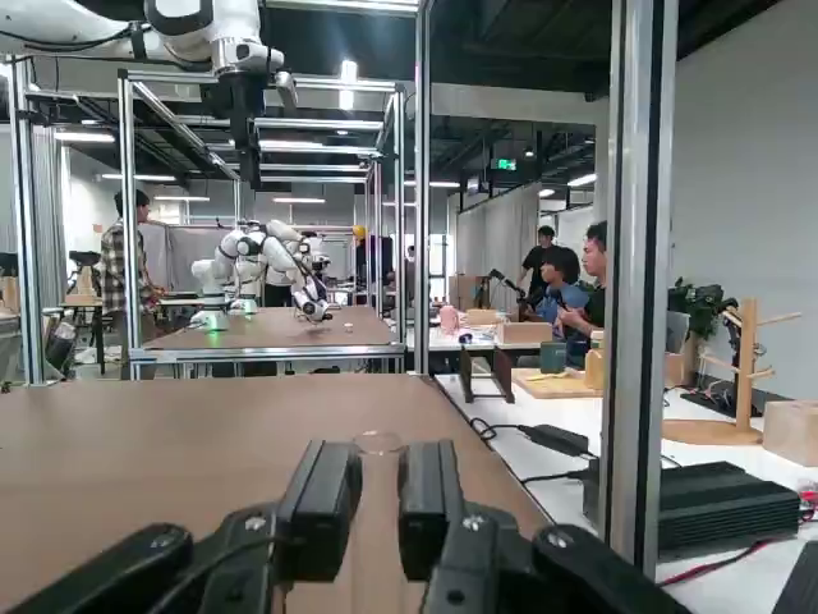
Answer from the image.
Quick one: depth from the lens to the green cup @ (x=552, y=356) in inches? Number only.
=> 64.0
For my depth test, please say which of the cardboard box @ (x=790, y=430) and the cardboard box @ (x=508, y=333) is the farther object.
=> cardboard box @ (x=508, y=333)
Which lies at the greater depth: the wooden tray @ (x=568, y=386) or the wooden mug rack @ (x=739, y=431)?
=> wooden tray
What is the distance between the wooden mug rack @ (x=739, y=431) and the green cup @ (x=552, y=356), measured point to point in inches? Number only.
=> 25.0
